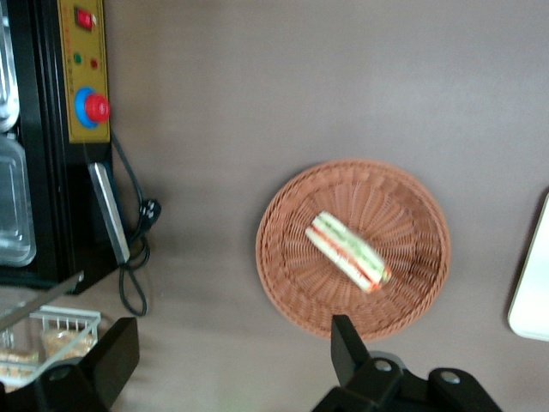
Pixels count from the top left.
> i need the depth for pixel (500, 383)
~58.4 cm.
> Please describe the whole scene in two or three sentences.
A round, reddish-brown basket holding a sandwich-like item rests on a plain grey surface, with the dark jaws of a gripper along the bottom edge. On the left are a black device with a yellow control panel, a coiled black cable and a white basket containing packaged items. Part of a white object with a rounded corner is visible at the right edge.
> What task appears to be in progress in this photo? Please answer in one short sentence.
The robot appears to be handling food items, either picking up or putting down a sandwich.
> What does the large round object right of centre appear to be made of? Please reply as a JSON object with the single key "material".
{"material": "woven wicker"}
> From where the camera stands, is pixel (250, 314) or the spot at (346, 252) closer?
The spot at (346, 252).
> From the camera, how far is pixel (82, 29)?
~46.3 cm.
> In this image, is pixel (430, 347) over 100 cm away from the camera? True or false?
False.
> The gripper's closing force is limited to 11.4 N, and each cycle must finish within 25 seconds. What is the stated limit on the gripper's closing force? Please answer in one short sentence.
The gripper's closing force is limited to 11.4 N.
